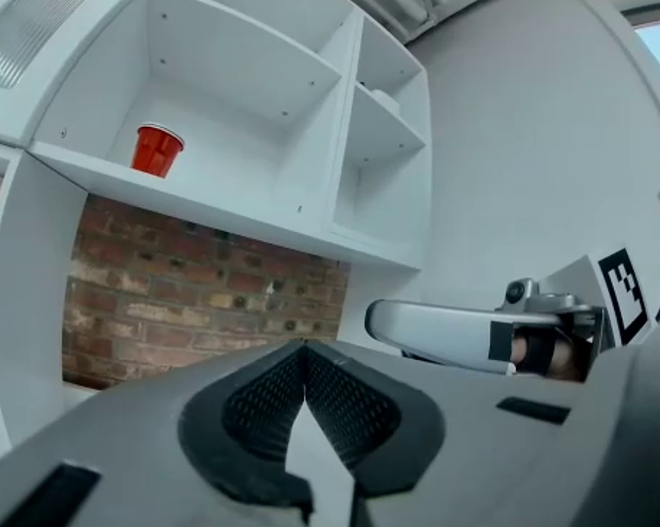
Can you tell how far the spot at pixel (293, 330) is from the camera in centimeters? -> 67.2
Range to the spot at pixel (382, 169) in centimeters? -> 61.0
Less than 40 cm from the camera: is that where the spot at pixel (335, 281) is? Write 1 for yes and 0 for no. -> 0
